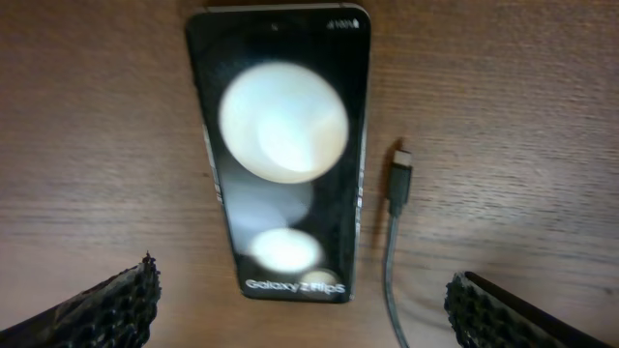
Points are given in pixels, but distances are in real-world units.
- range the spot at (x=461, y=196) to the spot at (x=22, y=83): 22cm
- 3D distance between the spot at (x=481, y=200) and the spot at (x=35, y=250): 28cm
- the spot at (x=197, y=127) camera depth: 15cm
